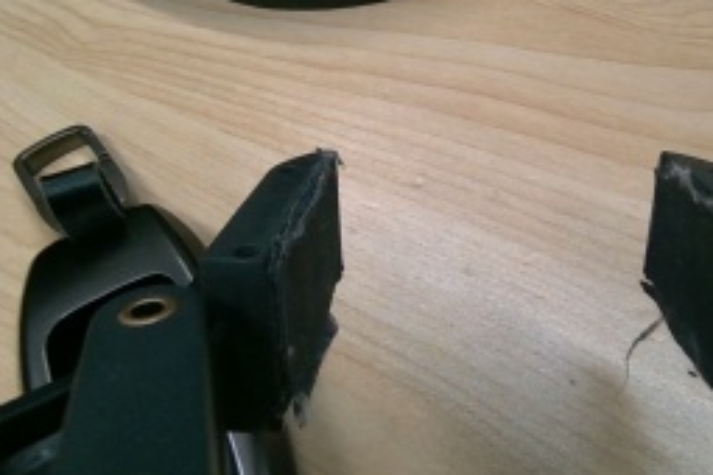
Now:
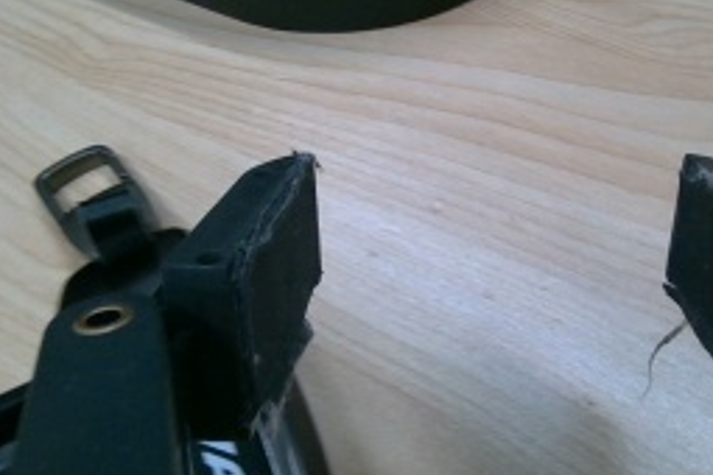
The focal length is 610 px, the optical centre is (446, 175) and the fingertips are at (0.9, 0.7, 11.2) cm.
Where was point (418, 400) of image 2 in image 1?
[392, 379]
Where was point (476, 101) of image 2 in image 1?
[464, 75]
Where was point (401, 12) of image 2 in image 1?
out of view
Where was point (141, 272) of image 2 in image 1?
[108, 248]
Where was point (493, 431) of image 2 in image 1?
[470, 411]
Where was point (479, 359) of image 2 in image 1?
[458, 336]
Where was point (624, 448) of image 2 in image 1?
[607, 428]
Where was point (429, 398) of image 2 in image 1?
[403, 376]
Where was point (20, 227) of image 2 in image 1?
out of view
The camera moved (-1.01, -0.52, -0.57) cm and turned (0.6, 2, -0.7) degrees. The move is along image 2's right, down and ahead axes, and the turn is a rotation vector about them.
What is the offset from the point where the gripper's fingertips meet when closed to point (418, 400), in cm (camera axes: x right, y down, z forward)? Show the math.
Same point in image 1: (392, 379)
Lens distortion: small
Corrected for the turn = (392, 379) rotated by (-0.6, -2, 0.7) degrees = (368, 386)
Parallax in x = 368 − 418 = -50 px
Pixels from centre = 368 − 446 = -78 px
Depth = (focal length × move right − pixels from centre × move ahead) ÷ parallax = (610 × (-1.01) − (-78) × (-0.57)) ÷ (-50) = (-616.1 − 44.46) ÷ (-50) = -660.56 ÷ (-50) = 13.2 cm
Right of the camera = (x − centre x) × depth ÷ focal length = (418 − 446) × 13.2 ÷ 610 = -0.6 cm
Down from the camera = (y − centre y) × depth ÷ focal length = (400 − 175) × 13.2 ÷ 610 = 4.9 cm
Offset = (right, down, depth) − fingertips = (-0.6, 4.9, 13.2) − (0.9, 0.7, 11.2) = (-1.5, 4.2, 2.0) cm
Between the fingers? no
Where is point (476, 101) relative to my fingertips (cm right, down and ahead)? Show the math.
Same point in image 1: (464, 75)
Lens distortion: small
Corrected for the turn = (464, 75) rotated by (-0.6, -2, 0.7) degrees = (444, 82)
Parallax in x = 444 − 476 = -32 px
Pixels from centre = 444 − 446 = -2 px
Depth = (focal length × move right − pixels from centre × move ahead) ÷ parallax = (610 × (-1.01) − (-2) × (-0.57)) ÷ (-32) = (-616.1 − 1.14) ÷ (-32) = -617.24 ÷ (-32) = 19.3 cm
Right of the camera = (x − centre x) × depth ÷ focal length = (476 − 446) × 19.3 ÷ 610 = 0.9 cm
Down from the camera = (y − centre y) × depth ÷ focal length = (101 − 175) × 19.3 ÷ 610 = -2.3 cm
Offset = (right, down, depth) − fingertips = (0.9, -2.3, 19.3) − (0.9, 0.7, 11.2) = (0.0, -3.0, 8.1) cm
Between the fingers? no
